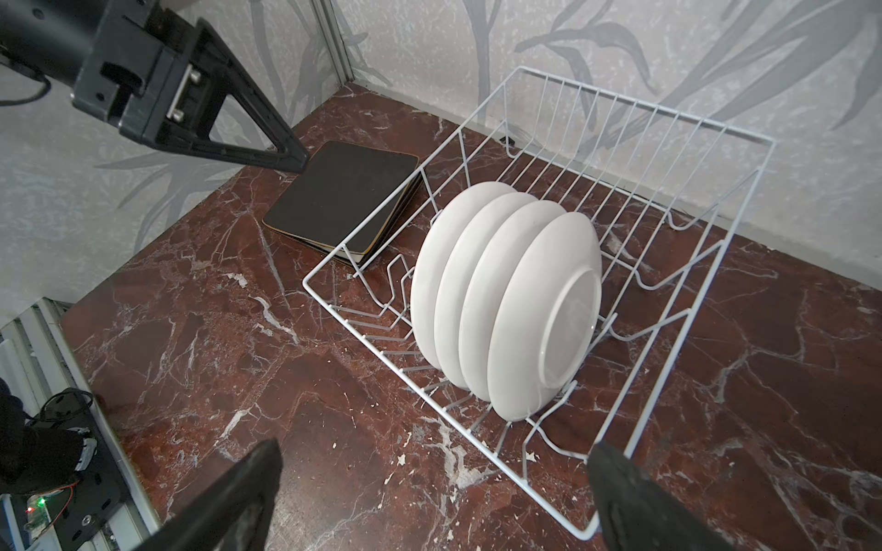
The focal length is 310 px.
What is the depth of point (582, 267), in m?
0.269
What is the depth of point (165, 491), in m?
0.369
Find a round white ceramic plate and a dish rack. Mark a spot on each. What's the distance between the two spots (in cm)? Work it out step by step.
Round white ceramic plate: pixel (519, 230), depth ≈ 26.2 cm
Dish rack: pixel (659, 171), depth ≈ 47.6 cm
Gap across the image ≈ 30.2 cm
Depth gap = 47.6 - 26.2 = 21.4 cm
Distance = √(gap across the image² + depth gap²) = √(30.2² + 21.4²) = 37.0 cm
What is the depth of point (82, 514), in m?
0.360
